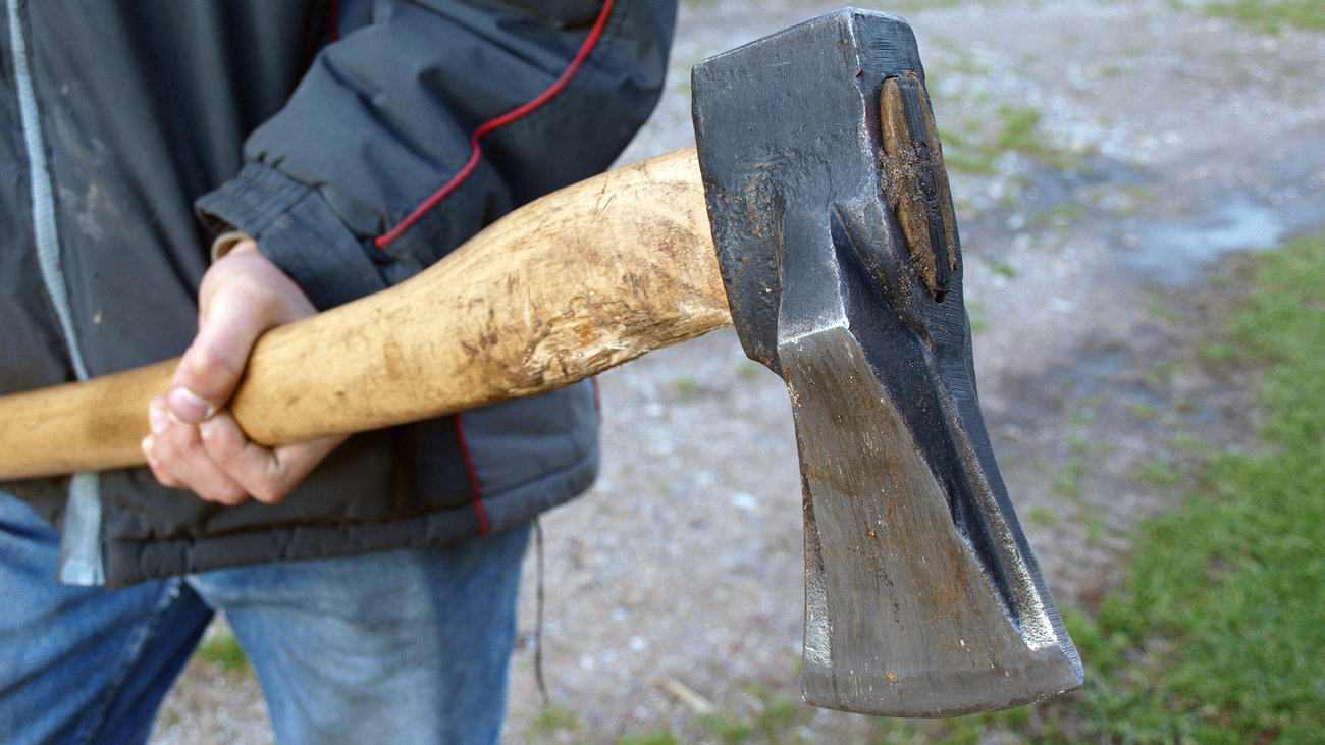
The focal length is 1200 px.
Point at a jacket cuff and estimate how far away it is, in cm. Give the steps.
Position in the image: (295, 233)
Endpoints: (221, 184), (376, 290)
Size in pixels = √((376 − 221)² + (290 − 184)²) = 188 px
Actual size ≈ 11.0 cm
Depth = focal length × actual size ÷ size in pixels = 1200 × 11.0 ÷ 188 = 70.2 cm
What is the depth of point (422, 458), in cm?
77.1
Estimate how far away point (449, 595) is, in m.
0.823
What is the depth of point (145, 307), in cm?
73.4
